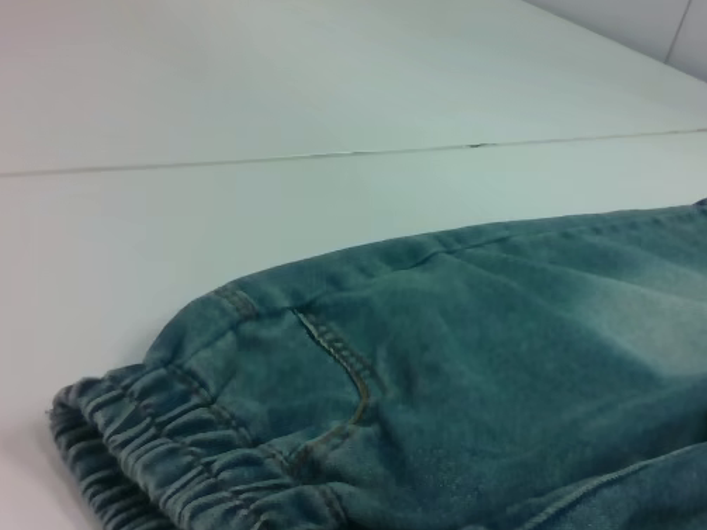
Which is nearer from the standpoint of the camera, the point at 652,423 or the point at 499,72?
the point at 652,423

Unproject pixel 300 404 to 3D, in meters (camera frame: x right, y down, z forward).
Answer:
(-0.020, 0.053, 0.324)

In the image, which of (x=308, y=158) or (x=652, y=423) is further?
(x=308, y=158)

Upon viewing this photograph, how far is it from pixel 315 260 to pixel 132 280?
0.086 metres

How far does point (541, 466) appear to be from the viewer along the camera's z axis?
315 mm

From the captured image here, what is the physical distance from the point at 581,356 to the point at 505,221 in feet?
0.492

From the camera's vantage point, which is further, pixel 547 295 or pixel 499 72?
pixel 499 72

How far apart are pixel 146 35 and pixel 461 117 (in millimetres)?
259

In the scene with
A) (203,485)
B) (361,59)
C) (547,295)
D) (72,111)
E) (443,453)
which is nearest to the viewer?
(203,485)

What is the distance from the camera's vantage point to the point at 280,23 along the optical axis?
2.687 ft

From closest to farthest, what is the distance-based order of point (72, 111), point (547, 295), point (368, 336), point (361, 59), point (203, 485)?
1. point (203, 485)
2. point (368, 336)
3. point (547, 295)
4. point (72, 111)
5. point (361, 59)

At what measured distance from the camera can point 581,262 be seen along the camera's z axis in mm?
494

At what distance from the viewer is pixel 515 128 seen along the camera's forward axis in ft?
2.295

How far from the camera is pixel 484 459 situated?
0.314m

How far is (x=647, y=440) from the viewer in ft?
1.112

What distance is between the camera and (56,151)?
1.569 feet

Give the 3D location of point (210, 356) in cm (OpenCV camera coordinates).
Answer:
(-5.5, 3.5, 33.1)

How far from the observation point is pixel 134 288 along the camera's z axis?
38.0 cm

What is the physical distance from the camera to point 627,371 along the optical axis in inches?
15.69

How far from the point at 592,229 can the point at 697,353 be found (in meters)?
0.129

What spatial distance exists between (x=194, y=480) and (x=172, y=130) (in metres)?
0.312

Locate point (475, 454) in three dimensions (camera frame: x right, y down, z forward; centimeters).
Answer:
(4.5, 7.1, 31.6)

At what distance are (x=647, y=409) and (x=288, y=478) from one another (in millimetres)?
160
